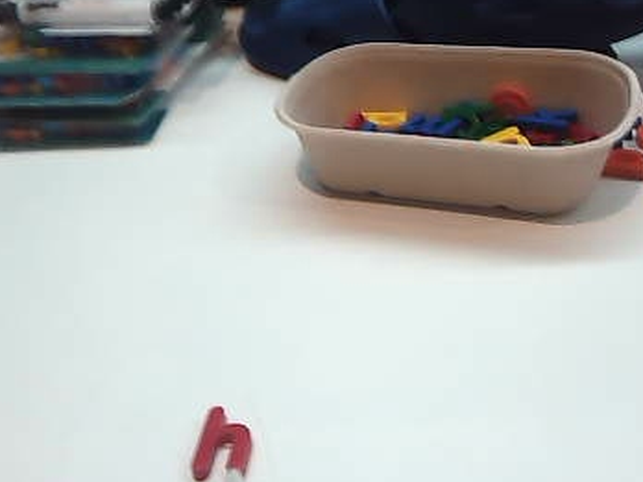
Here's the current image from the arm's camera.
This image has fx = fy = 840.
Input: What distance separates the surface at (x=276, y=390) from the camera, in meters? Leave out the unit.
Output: 0.352
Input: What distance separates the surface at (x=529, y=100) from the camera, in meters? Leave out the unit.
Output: 0.486
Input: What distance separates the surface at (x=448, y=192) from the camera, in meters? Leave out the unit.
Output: 0.437
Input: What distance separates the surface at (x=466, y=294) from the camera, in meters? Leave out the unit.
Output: 0.388
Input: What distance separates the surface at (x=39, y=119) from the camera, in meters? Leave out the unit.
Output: 0.563
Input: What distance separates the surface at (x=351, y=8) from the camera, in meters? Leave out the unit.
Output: 0.551
